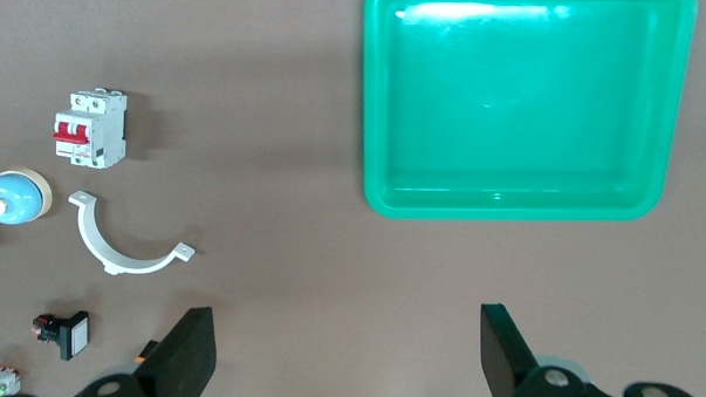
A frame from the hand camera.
Relative move from jaws to the breaker at (89, 131)? Roughly is fine. Answer in a sentence.
Answer:
Relative to the gripper's fingertips, the breaker at (89, 131) is positioned 27 cm left, 4 cm up and 29 cm forward.
Give the end-effector-frame move to the green tray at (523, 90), all three parts. Roughly is fine. Answer in a sentence.
Answer:
The three-part move needed to put the fingertips on the green tray is 18 cm right, 8 cm up and 35 cm forward.
